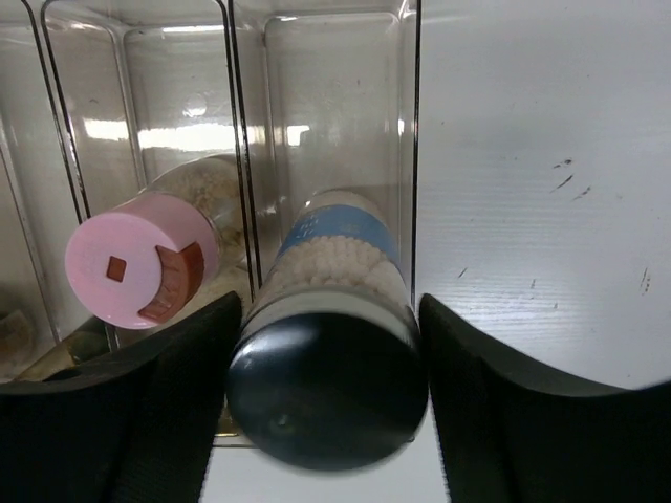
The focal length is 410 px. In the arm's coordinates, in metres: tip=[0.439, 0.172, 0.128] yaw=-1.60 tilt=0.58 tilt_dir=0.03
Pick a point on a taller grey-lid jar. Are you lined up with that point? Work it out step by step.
Taller grey-lid jar: pixel (330, 278)
Going straight down, the gripper lands at: (328, 301)
Offset right in the image ≈ 0.003 m
Offset up in the image ≈ 0.017 m
Image right, in the arm's axes = (cos(yaw), sin(yaw)) = (cos(-1.60), sin(-1.60)) = (-0.029, -1.000)
Image up, in the arm's axes = (-sin(yaw), cos(yaw)) = (1.000, -0.029)
Move = offset right * image right + offset up * image up = 0.003 * (-0.029, -1.000) + 0.017 * (1.000, -0.029) = (0.017, -0.003) m
New position = tip + move = (0.439, 0.172) + (0.017, -0.003) = (0.456, 0.169) m
Length of the move = sqrt(0.017^2 + (-0.003)^2) = 0.017 m
Lined up (within 0.02 m)? 0.017 < 0.02, so yes
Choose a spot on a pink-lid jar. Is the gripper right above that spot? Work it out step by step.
Pink-lid jar: pixel (142, 267)
Going straight down, the gripper lands at: (328, 301)
Offset right in the image ≈ -0.067 m
Offset up in the image ≈ 0.012 m
Image right, in the arm's axes = (cos(yaw), sin(yaw)) = (cos(-1.60), sin(-1.60)) = (-0.029, -1.000)
Image up, in the arm's axes = (-sin(yaw), cos(yaw)) = (1.000, -0.029)
Move = offset right * image right + offset up * image up = -0.067 * (-0.029, -1.000) + 0.012 * (1.000, -0.029) = (0.014, 0.067) m
New position = tip + move = (0.439, 0.172) + (0.014, 0.067) = (0.453, 0.239) m
Length of the move = sqrt(0.014^2 + 0.067^2) = 0.068 m
Lined up (within 0.02 m)? 0.068 >= 0.02, so no
